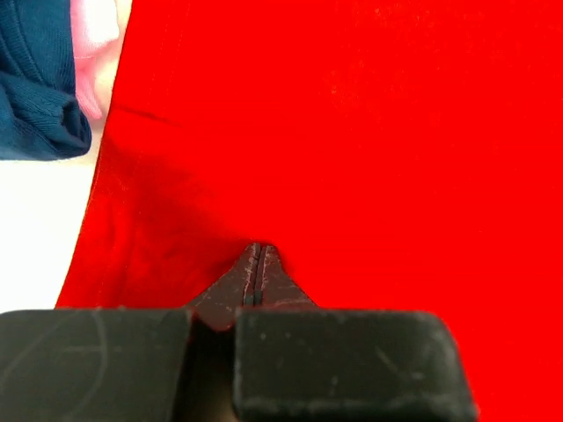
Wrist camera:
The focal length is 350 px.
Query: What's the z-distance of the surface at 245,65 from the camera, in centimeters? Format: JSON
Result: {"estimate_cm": 14.4}
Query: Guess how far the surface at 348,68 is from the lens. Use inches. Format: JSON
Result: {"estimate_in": 5.7}
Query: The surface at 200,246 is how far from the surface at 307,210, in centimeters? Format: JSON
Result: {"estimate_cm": 4.8}
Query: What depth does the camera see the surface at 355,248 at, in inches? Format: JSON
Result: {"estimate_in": 5.9}
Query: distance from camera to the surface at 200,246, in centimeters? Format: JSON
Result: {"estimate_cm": 14.6}
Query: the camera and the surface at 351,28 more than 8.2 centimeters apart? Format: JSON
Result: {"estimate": true}
